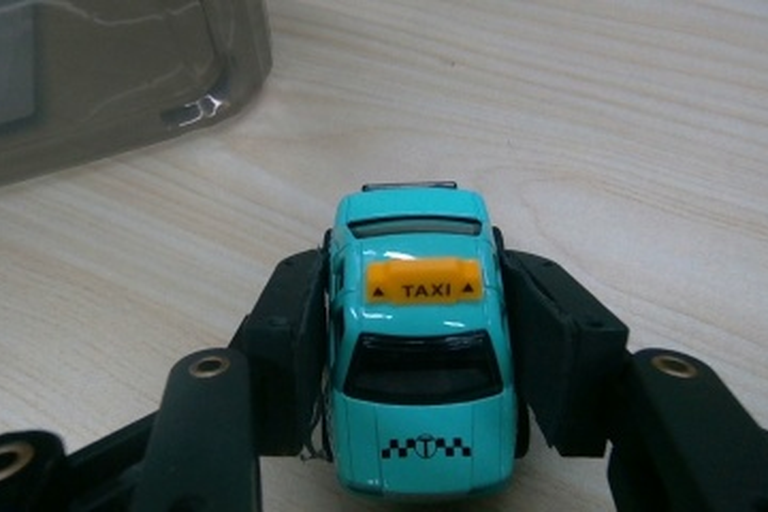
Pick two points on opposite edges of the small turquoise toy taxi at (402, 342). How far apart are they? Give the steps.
Real span ≈ 2.8 cm
Edges: (329, 347), (508, 337)
Apparent span = √((508 - 329)² + (347 - 337)²) = 179 px
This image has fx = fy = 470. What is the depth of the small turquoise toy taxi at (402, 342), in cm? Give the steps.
Distance = focal length · real span / apparent span = 470 · 2.8 / 179 = 7.4 cm
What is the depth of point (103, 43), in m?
0.165
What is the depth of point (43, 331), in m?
0.117
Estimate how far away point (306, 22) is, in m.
0.167
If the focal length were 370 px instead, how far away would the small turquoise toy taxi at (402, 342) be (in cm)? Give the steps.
Distance = focal length · real span / apparent span = 370 · 2.8 / 179 = 5.8 cm
